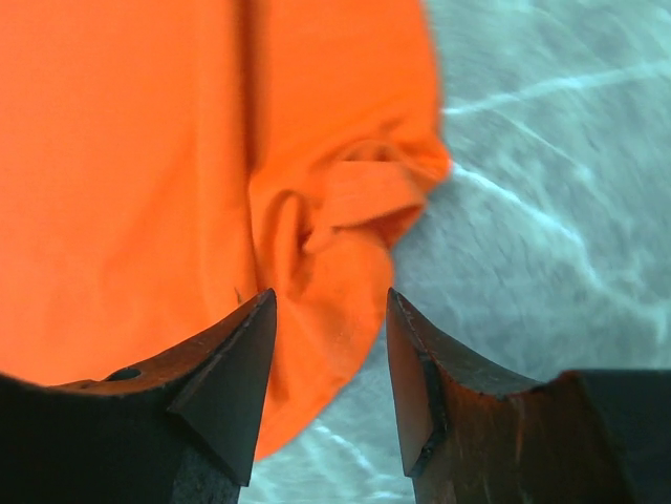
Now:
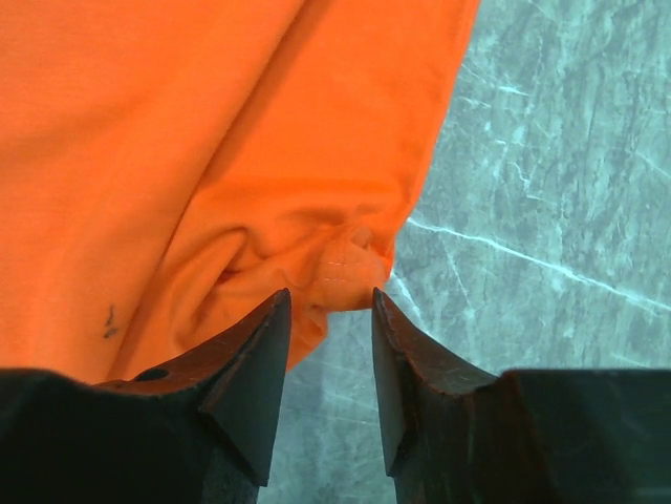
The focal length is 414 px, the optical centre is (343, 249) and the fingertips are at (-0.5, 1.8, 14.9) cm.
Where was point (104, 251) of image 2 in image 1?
[213, 253]
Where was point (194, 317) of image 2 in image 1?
[296, 275]
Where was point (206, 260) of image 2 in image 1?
[281, 231]
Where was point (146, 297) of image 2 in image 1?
[259, 273]
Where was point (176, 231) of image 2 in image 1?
[251, 217]
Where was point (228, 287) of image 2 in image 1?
[310, 245]
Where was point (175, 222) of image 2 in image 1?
[244, 210]
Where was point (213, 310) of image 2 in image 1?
[314, 267]
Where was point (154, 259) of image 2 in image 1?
[247, 245]
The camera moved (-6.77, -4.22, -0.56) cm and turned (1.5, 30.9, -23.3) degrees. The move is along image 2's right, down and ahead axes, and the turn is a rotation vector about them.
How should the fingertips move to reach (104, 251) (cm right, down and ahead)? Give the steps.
Match in image 1: (213, 253)
Lens distortion: small
Without the rotation = (213, 253) rotated by (-1.5, -30.9, 23.3) degrees = (-100, 136)
Disparity in x = -100 - 104 = -204 px
Pixels from centre = -100 - 343 = -443 px
Depth = (focal length × move right - pixels from centre × move ahead) / disparity = (414 × (-6.77) - (-443) × (-0.56)) / (-204) = (-2802.78 - 248.08) / (-204) = -3050.86 / (-204) = 15.0 cm
Right of the camera = (x - centre x) × depth / focal length = (104 - 343) × 15.0 / 414 = -8.7 cm
Down from the camera = (y - centre y) × depth / focal length = (251 - 249) × 15.0 / 414 = 0.1 cm
From the fingertips = (right, down, depth) - fingertips = (-8.7, 0.1, 15.0) - (-0.5, 1.8, 14.9) = (-8.2, -1.7, 0.1) cm
Would the fingertips close on that exact spot? no
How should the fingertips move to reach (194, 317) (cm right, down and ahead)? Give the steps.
Match in image 1: (296, 275)
Lens distortion: small
Without the rotation = (296, 275) rotated by (-1.5, -30.9, 23.3) degrees = (22, 214)
Disparity in x = 22 - 194 = -172 px
Pixels from centre = 22 - 343 = -321 px
Depth = (focal length × move right - pixels from centre × move ahead) / disparity = (414 × (-6.77) - (-321) × (-0.56)) / (-172) = (-2802.78 - 179.76) / (-172) = -2982.54 / (-172) = 17.3 cm
Right of the camera = (x - centre x) × depth / focal length = (194 - 343) × 17.3 / 414 = -6.2 cm
Down from the camera = (y - centre y) × depth / focal length = (317 - 249) × 17.3 / 414 = 2.8 cm
From the fingertips = (right, down, depth) - fingertips = (-6.2, 2.8, 17.3) - (-0.5, 1.8, 14.9) = (-5.7, 1.0, 2.4) cm
Would the fingertips close on that exact spot? no
